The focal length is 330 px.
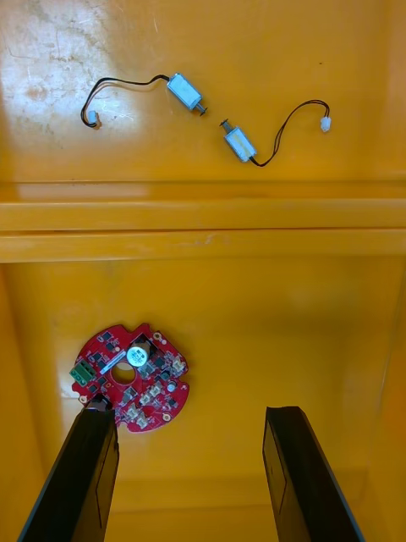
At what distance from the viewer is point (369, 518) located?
0.31m

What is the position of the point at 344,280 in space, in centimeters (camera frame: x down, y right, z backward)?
(1.4, 11.4, -25.1)

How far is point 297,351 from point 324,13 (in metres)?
0.23

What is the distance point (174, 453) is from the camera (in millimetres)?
296

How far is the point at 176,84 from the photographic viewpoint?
20.0 centimetres

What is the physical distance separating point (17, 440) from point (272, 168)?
282 mm

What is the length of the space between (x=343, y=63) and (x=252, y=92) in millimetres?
60

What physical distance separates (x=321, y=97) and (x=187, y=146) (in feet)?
0.30

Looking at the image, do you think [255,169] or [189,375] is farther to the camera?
[189,375]

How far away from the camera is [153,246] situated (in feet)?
0.57

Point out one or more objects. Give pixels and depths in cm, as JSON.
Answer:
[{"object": "circuit board", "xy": [130, 377], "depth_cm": 26.5}]

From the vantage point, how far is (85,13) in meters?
0.20

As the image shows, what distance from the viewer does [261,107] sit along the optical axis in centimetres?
21.4

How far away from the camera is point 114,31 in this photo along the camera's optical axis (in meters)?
0.20

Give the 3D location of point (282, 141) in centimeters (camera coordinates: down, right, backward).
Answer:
(-8.1, 5.9, -22.1)

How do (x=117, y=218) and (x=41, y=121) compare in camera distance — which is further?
(x=41, y=121)

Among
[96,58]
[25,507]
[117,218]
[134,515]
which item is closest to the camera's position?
[117,218]

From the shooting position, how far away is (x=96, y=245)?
0.17 meters
